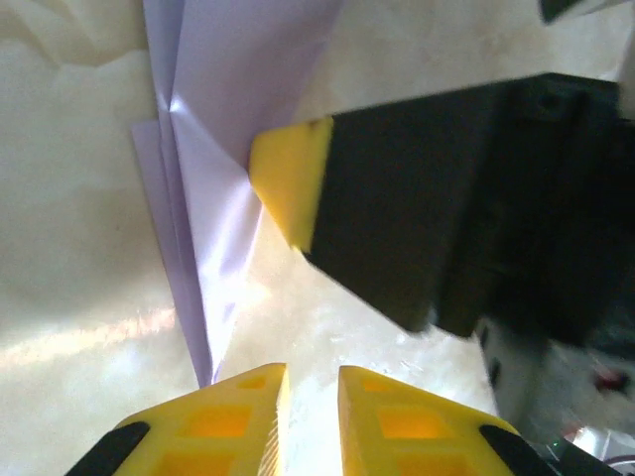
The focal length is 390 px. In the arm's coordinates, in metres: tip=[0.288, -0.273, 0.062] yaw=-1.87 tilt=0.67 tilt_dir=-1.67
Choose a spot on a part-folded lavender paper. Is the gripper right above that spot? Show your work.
Part-folded lavender paper: at (232, 61)
Where the gripper would land: (223, 304)
Error right in the picture: about 0.007 m
Error up in the picture: about 0.074 m
Picture right, in the arm's axes = (cos(yaw), sin(yaw)) = (cos(-1.87), sin(-1.87)) = (-0.295, -0.956)
Picture up, in the arm's axes = (-sin(yaw), cos(yaw)) = (0.956, -0.295)
Move = error right * picture right + error up * picture up = 0.007 * (-0.295, -0.956) + 0.074 * (0.956, -0.295) = (0.069, -0.029) m
Goal = tip + move = (0.288, -0.273) + (0.069, -0.029) = (0.357, -0.302) m
Distance to move = sqrt(0.069^2 + (-0.029)^2) = 0.075 m
Lined up (within 0.02 m)? 0.075 >= 0.02, so no
